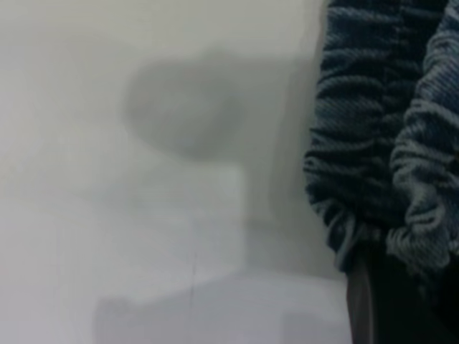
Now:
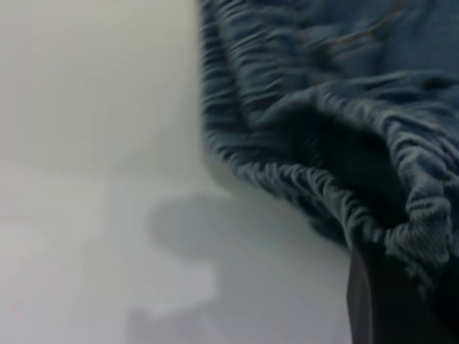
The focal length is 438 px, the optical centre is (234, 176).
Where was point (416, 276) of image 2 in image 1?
on the gripper
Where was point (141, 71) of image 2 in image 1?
out of view
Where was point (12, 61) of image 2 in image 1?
out of view
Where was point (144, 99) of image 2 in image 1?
out of view
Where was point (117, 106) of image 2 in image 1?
out of view
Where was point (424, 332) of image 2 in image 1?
on the gripper
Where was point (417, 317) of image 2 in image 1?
on the gripper
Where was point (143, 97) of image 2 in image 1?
out of view
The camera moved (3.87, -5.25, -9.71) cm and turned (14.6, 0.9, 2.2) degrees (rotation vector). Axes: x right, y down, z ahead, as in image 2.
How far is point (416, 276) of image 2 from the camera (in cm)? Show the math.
Same point in image 1: it moves with the camera, so can't triangulate
Estimated depth ≈ 10.9 cm
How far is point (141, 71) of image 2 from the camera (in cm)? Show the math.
Same point in image 1: out of view, so can't triangulate
Estimated depth ≈ 24.6 cm
